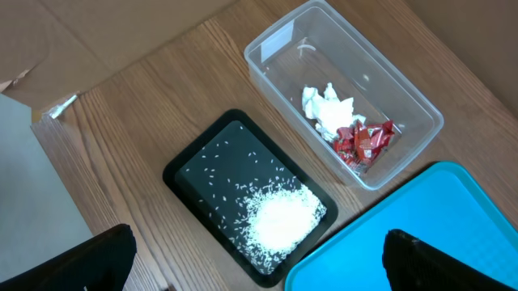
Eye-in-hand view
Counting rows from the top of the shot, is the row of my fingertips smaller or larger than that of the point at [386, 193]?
larger
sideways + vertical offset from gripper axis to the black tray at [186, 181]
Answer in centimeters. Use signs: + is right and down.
[-13.6, 20.0]
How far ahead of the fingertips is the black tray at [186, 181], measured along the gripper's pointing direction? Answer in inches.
13.2
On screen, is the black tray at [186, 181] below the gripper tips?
no
